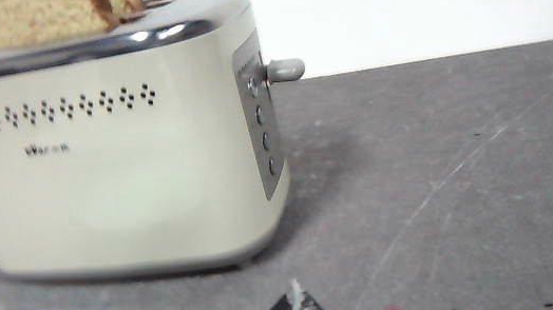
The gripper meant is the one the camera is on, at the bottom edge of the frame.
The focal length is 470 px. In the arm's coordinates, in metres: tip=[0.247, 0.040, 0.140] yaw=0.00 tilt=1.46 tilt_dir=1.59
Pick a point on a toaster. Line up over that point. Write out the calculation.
Toaster: at (109, 142)
Where the gripper would land: below the image
Error right in the image ≈ -0.118 m
Error up in the image ≈ 0.180 m
Image right, in the arm's axes = (cos(yaw), sin(yaw)) = (cos(0.00), sin(0.00)) = (1.000, 0.000)
Image up, in the arm's axes = (-sin(yaw), cos(yaw)) = (0.000, 1.000)
Move = error right × image right + error up × image up = -0.118 × (1.000, 0.000) + 0.180 × (0.000, 1.000) = (-0.118, 0.180) m
New position = tip + move = (0.247, 0.040) + (-0.118, 0.180) = (0.129, 0.220) m
Length of the move = √((-0.118)² + 0.180²) = 0.215 m
Lined up before moving (within 0.02 m)? 0.215 ≥ 0.02, so no
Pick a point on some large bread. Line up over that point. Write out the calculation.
Large bread: at (33, 5)
Where the gripper would land: below the image
Error right in the image ≈ -0.162 m
Error up in the image ≈ 0.239 m
Image right, in the arm's axes = (cos(yaw), sin(yaw)) = (cos(0.00), sin(0.00)) = (1.000, 0.000)
Image up, in the arm's axes = (-sin(yaw), cos(yaw)) = (0.000, 1.000)
Move = error right × image right + error up × image up = -0.162 × (1.000, 0.000) + 0.239 × (0.000, 1.000) = (-0.162, 0.239) m
New position = tip + move = (0.247, 0.040) + (-0.162, 0.239) = (0.085, 0.279) m
Length of the move = √((-0.162)² + 0.239²) = 0.289 m
Lined up before moving (within 0.02 m)? 0.289 ≥ 0.02, so no
